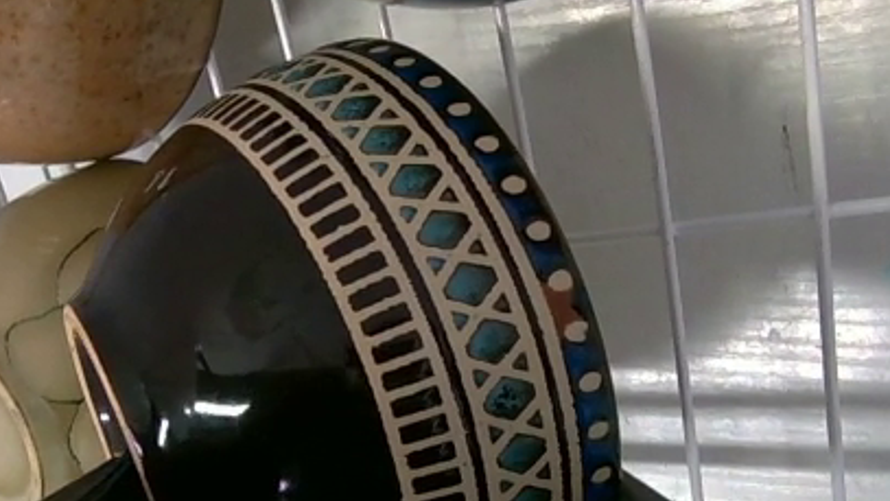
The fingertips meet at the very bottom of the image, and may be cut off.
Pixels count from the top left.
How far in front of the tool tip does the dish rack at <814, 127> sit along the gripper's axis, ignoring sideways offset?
~74 millimeters

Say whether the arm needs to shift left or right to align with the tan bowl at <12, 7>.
left

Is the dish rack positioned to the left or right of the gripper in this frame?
right

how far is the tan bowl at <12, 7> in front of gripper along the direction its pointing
~81 millimeters

